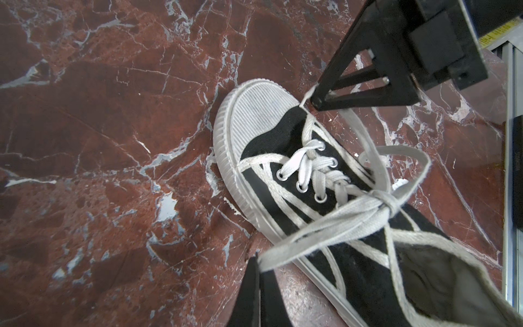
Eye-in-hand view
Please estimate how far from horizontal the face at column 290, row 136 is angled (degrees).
About 5 deg
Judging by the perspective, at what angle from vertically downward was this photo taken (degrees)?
About 23 deg
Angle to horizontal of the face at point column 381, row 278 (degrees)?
About 37 deg
